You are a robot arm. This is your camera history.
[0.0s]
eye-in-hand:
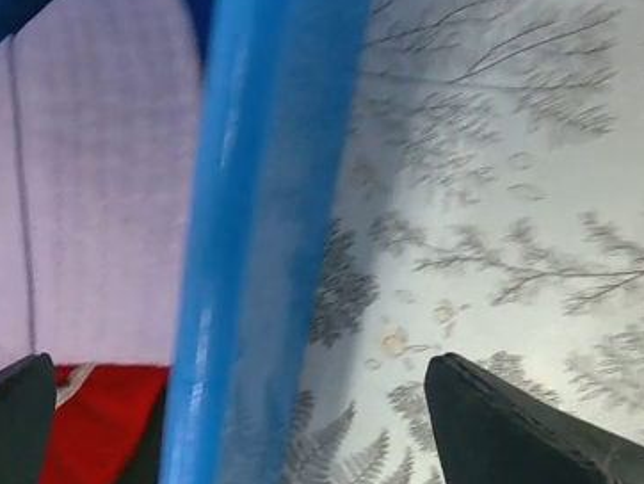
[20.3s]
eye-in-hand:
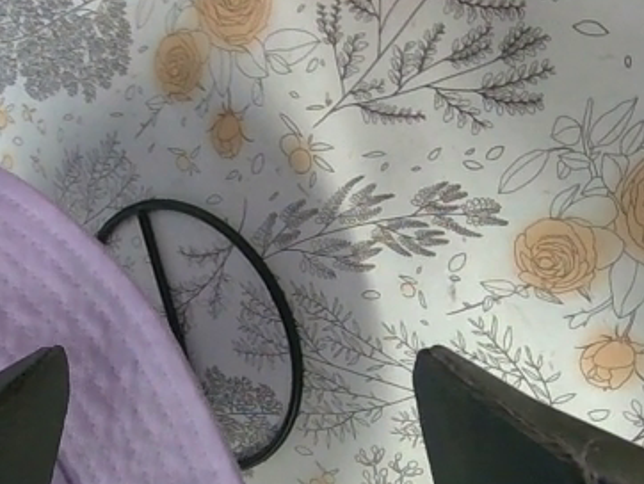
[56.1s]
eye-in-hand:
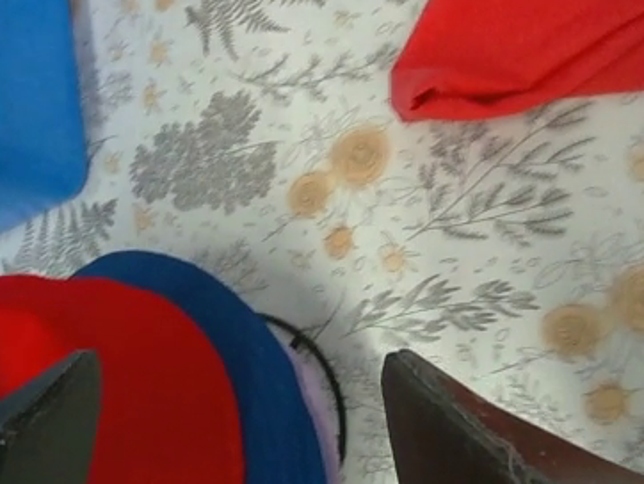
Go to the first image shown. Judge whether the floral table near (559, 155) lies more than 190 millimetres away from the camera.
yep
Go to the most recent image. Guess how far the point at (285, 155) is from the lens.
464 millimetres
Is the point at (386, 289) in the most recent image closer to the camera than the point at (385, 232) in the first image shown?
nope
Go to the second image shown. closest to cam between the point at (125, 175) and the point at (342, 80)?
the point at (342, 80)
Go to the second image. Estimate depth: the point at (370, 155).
270 millimetres
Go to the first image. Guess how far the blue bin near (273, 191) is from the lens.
186 millimetres
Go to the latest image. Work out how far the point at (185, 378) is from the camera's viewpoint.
281 millimetres
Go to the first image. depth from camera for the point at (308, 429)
326 millimetres
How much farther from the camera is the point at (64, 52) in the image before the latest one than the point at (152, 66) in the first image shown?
150 millimetres
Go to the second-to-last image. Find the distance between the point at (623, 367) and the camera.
241 millimetres
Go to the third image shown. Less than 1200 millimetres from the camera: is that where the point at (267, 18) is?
yep
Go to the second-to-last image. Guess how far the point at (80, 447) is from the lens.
188 millimetres
